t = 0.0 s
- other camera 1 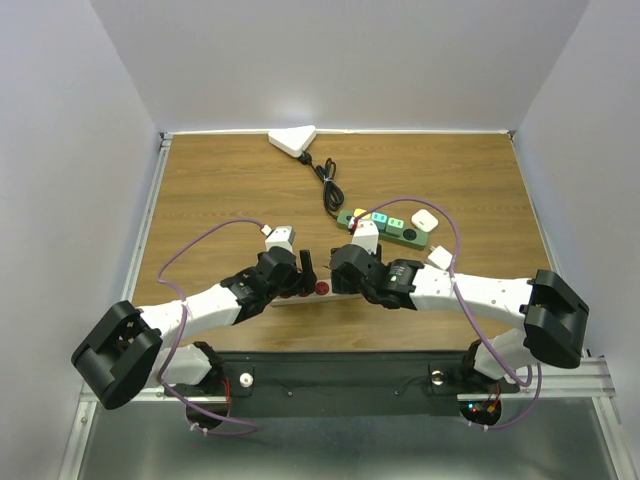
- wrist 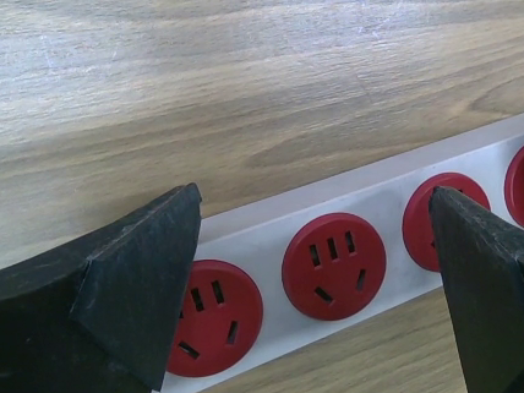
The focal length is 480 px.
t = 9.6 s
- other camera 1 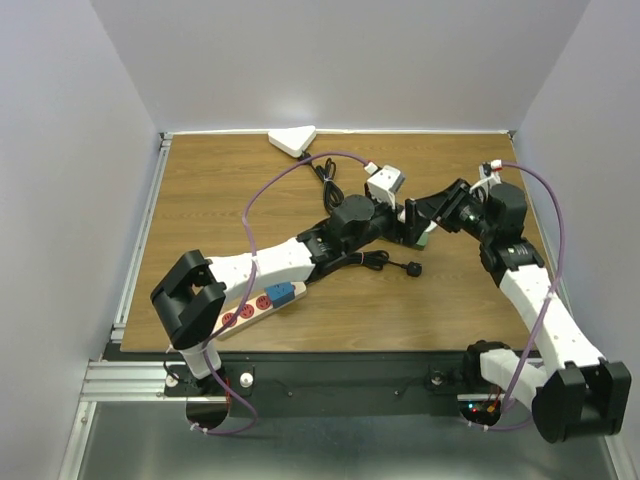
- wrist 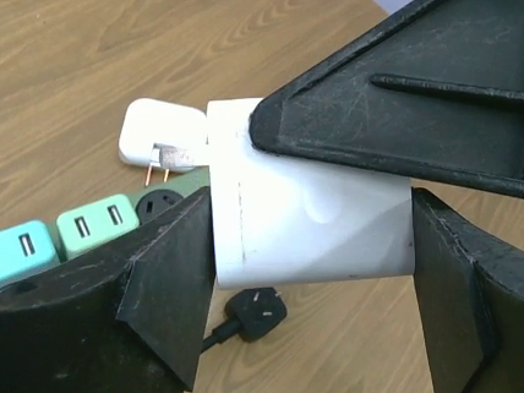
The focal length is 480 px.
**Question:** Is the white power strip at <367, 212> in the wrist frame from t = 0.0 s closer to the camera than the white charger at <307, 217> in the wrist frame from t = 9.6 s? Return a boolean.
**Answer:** False

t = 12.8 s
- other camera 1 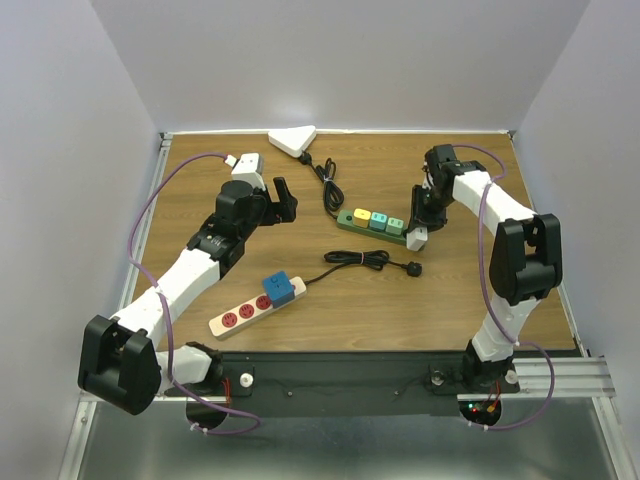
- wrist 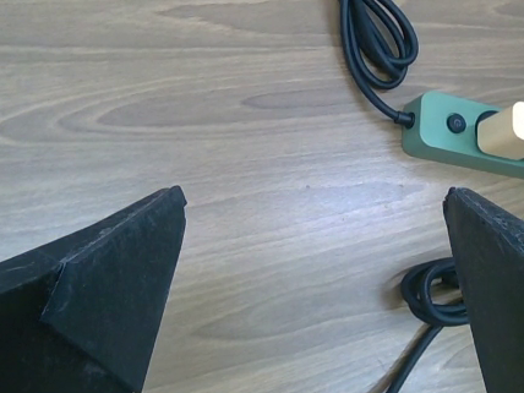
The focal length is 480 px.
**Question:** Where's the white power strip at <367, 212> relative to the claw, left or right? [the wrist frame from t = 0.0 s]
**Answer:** Right.

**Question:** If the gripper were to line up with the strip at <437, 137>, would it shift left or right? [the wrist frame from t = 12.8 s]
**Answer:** Right.

